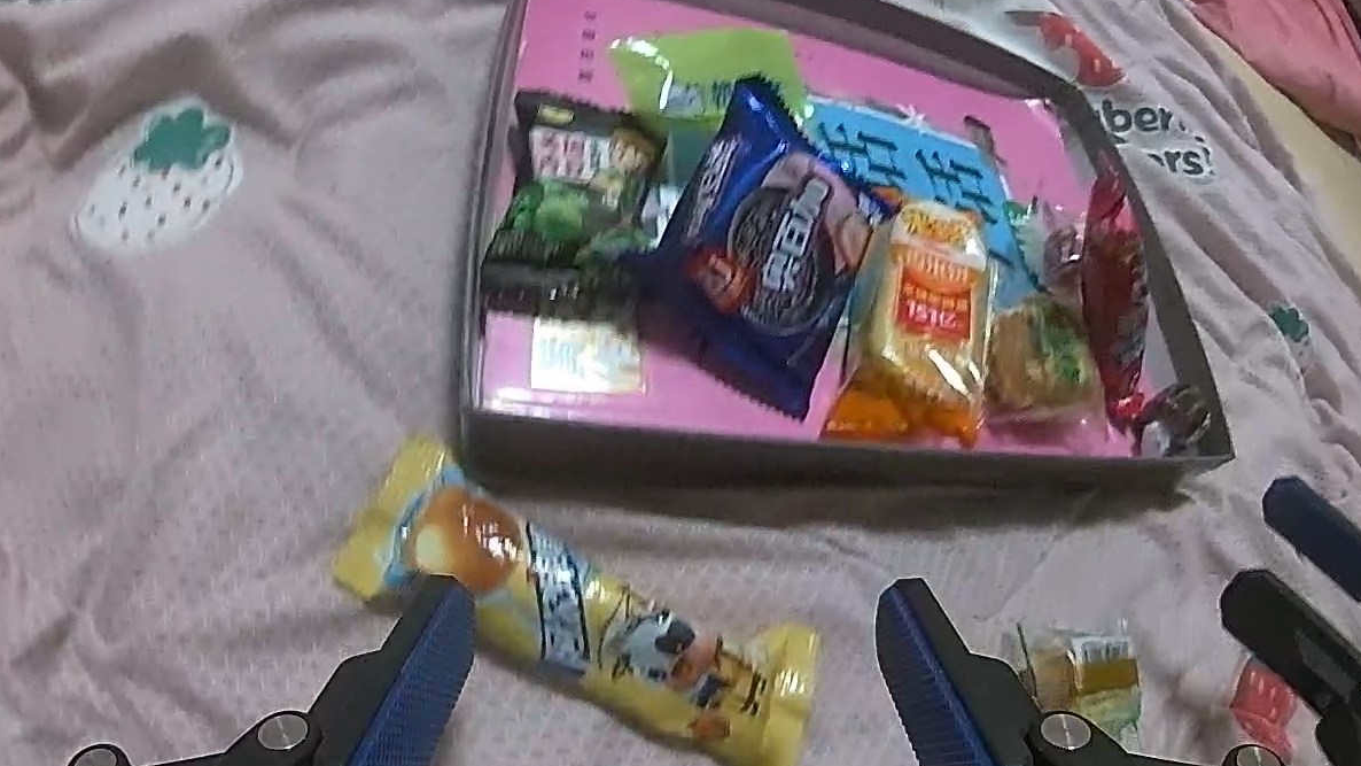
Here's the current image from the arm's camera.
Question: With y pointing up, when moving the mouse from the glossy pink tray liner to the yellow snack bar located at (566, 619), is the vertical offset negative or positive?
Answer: negative

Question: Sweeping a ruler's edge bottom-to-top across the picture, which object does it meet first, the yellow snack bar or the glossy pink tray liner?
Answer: the yellow snack bar

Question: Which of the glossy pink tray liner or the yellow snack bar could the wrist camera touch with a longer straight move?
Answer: the glossy pink tray liner

